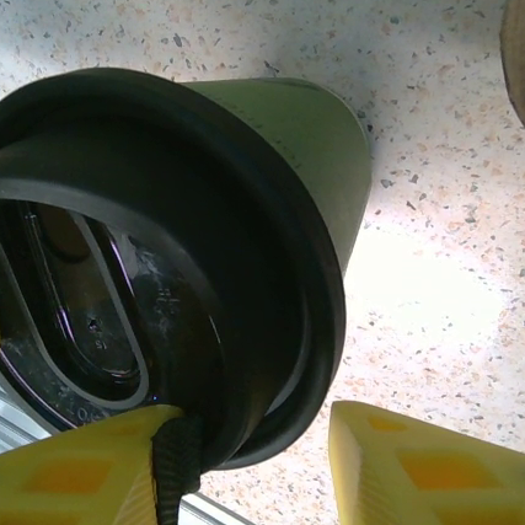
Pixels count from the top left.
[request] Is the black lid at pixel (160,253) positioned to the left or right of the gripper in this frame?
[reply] Left.
